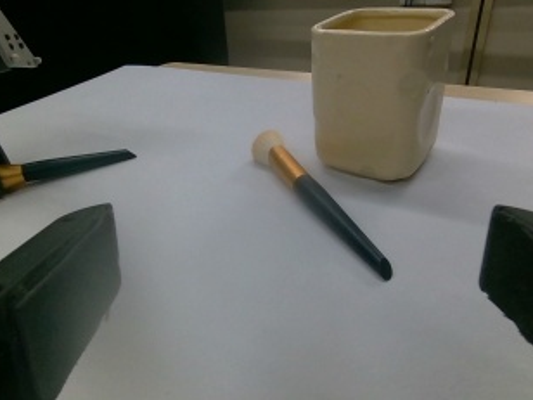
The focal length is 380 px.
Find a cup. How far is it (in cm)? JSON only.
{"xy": [379, 47], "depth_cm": 22.9}
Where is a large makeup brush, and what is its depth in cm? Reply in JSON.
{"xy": [270, 153], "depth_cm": 30.7}
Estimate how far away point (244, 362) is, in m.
0.18
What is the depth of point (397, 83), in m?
0.23
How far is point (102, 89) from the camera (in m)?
0.57
